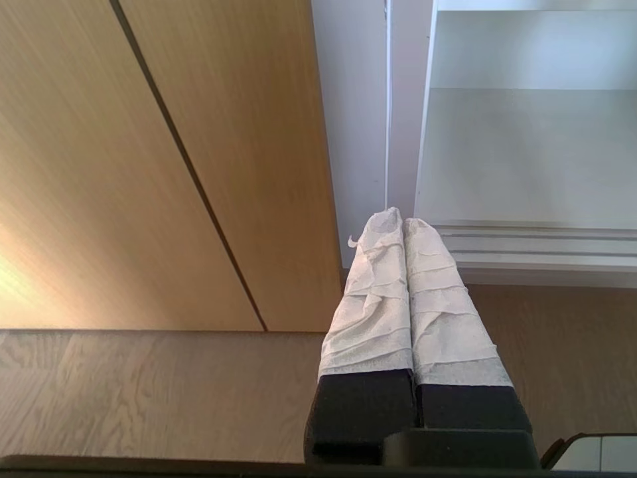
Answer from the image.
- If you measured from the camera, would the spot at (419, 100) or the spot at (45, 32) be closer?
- The spot at (45, 32).
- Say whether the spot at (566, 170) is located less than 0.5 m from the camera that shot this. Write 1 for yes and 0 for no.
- 0
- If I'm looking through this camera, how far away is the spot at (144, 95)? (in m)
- Roughly 0.455 m.
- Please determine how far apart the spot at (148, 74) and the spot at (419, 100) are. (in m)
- Roughly 0.317 m.
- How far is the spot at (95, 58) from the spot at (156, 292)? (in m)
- Roughly 0.441 m.
